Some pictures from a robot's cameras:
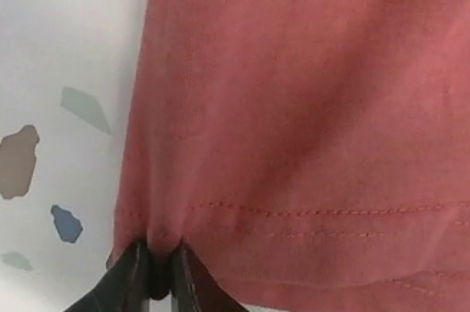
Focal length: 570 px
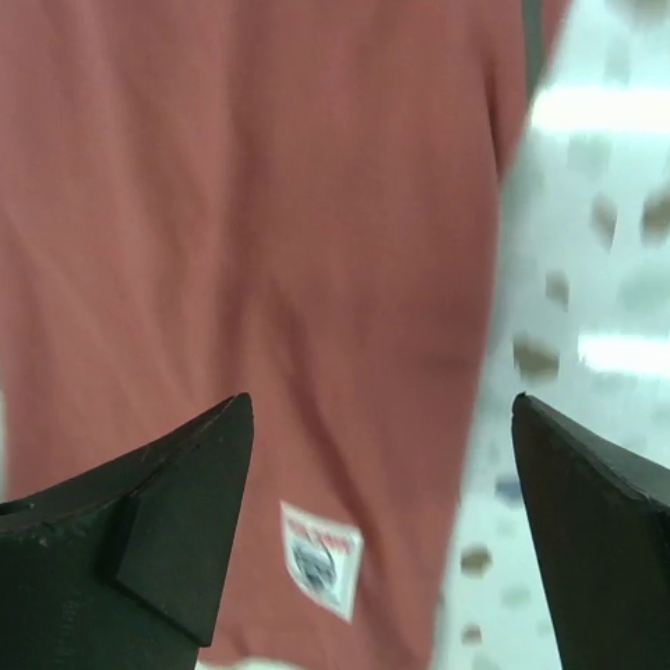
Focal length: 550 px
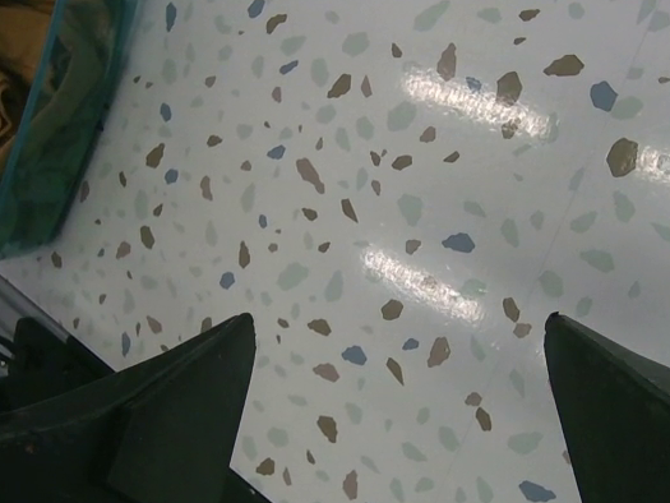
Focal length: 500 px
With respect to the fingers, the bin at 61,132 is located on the left.
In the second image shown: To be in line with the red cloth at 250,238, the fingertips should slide 54 mm left.
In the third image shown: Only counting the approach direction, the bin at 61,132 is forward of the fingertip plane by 257 mm.
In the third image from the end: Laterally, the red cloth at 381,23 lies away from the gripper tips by 50 mm right.
